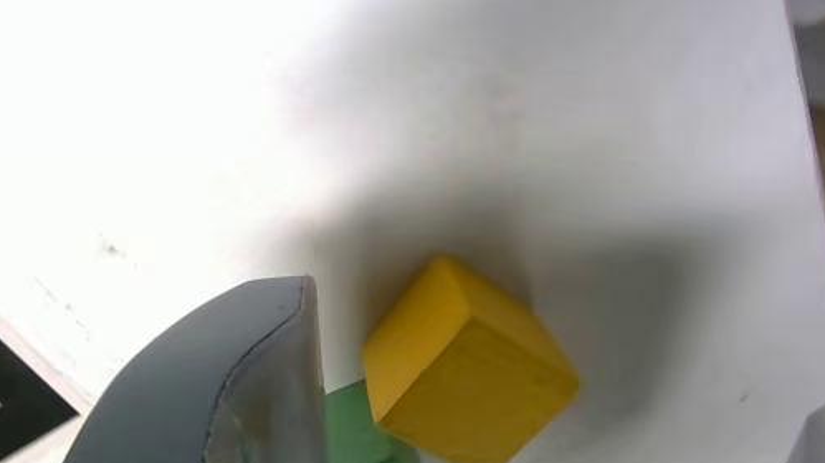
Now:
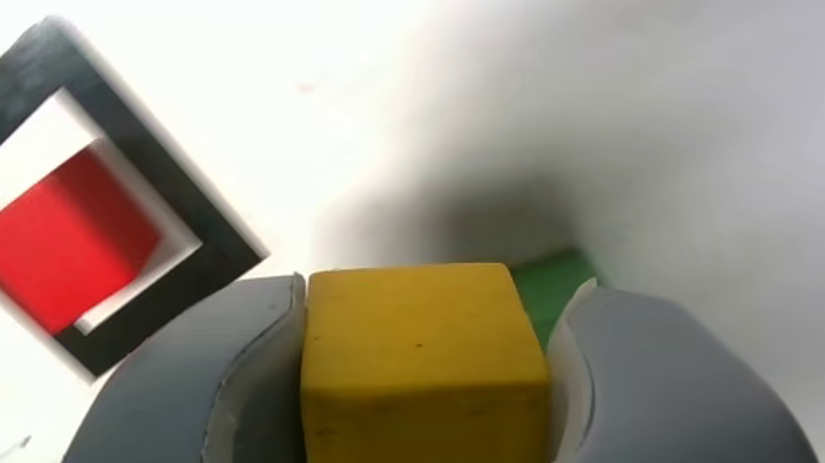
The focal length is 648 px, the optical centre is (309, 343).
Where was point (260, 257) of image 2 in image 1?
[77, 409]
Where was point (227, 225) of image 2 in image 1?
[35, 377]
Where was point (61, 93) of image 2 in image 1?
out of view
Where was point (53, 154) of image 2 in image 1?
out of view
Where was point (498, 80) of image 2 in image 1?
[323, 248]
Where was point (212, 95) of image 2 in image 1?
[0, 251]
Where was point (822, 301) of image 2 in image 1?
[656, 455]
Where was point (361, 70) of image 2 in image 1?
[171, 233]
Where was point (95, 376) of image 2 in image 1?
out of view
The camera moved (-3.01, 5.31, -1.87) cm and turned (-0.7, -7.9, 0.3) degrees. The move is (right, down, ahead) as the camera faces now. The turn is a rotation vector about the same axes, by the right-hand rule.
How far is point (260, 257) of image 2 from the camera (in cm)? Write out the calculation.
Same point in image 1: (77, 409)
Lens distortion: small
Without the rotation = (77, 409) rotated by (0.7, 7.9, -0.3) degrees = (174, 400)
Shift in y = 400 − 257 = 143 px
Pixels from centre = 400 − 343 = 57 px
Depth = (focal length × move down − pixels from centre × move ahead) ÷ shift = (648 × 5.31 − 57 × (-1.87)) ÷ 143 = (3440.88 − (-106.59)) ÷ 143 = 3547.47 ÷ 143 = 24.8 cm
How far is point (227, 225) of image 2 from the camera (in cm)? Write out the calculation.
Same point in image 1: (35, 377)
Lens distortion: small
Without the rotation = (35, 377) rotated by (0.7, 7.9, -0.3) degrees = (135, 369)
Shift in y = 369 − 225 = 144 px
Pixels from centre = 369 − 343 = 26 px
Depth = (focal length × move down − pixels from centre × move ahead) ÷ shift = (648 × 5.31 − 26 × (-1.87)) ÷ 144 = (3440.88 − (-48.62)) ÷ 144 = 3489.5 ÷ 144 = 24.2 cm
